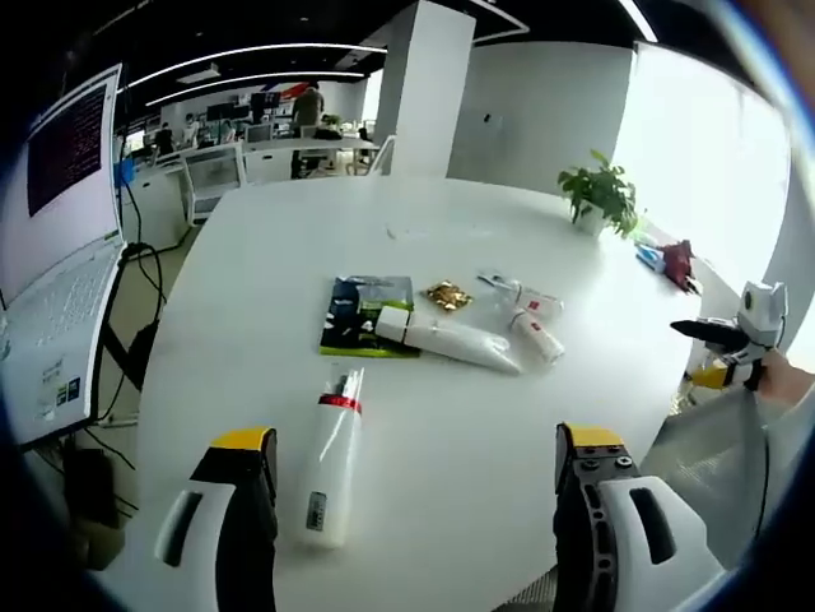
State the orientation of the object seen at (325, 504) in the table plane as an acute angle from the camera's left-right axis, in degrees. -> 88
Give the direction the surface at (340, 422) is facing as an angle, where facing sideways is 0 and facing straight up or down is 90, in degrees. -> 84
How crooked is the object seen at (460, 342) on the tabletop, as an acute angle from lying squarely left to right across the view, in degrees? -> 11
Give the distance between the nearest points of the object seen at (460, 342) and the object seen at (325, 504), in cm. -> 6
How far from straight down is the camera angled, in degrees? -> 52
